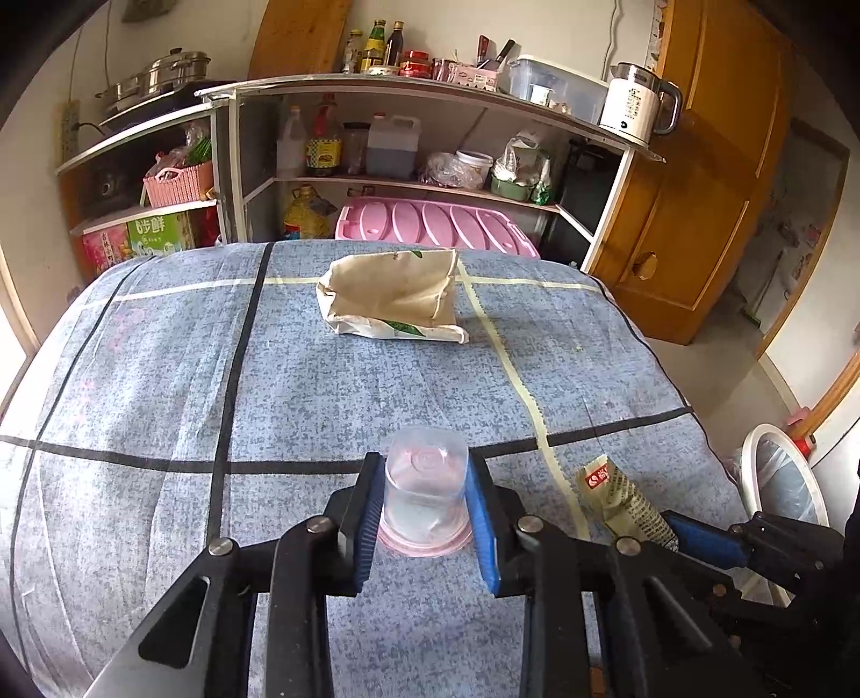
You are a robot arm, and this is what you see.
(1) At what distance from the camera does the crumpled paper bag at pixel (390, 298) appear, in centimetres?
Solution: I'd say 19.8 cm.
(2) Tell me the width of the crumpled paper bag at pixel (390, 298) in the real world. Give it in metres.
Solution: 0.053 m
